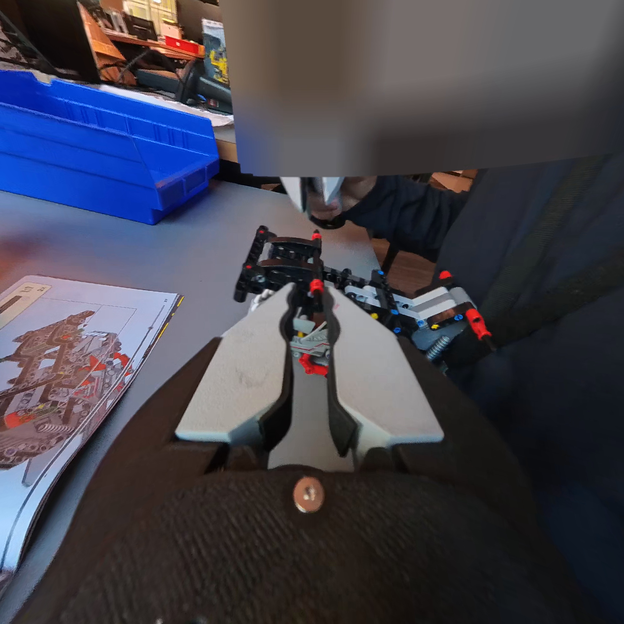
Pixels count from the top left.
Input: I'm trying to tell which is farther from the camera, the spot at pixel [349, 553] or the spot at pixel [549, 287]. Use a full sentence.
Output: Between the spot at pixel [549, 287] and the spot at pixel [349, 553], the one that lies farther from the camera is the spot at pixel [549, 287].
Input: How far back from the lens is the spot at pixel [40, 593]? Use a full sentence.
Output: The spot at pixel [40, 593] appears at a camera distance of 42 mm.
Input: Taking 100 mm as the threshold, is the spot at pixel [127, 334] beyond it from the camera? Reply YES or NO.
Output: YES
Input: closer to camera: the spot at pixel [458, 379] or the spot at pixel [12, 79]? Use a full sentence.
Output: Out of the spot at pixel [458, 379] and the spot at pixel [12, 79], closest to the camera is the spot at pixel [458, 379].
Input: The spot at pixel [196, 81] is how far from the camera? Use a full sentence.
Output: The spot at pixel [196, 81] appears at a camera distance of 640 mm.
